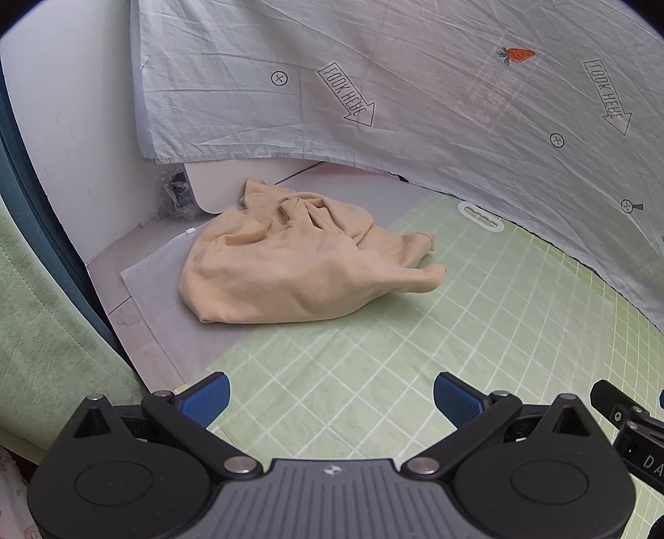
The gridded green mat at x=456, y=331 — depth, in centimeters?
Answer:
36.3 cm
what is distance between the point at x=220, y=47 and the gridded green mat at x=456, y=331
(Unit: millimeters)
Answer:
527 mm
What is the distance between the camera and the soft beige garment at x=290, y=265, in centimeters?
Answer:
35.7 cm
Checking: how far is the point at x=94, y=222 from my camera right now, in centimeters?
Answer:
39.7 cm
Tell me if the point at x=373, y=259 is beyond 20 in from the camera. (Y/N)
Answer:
N
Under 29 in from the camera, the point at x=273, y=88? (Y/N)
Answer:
Y
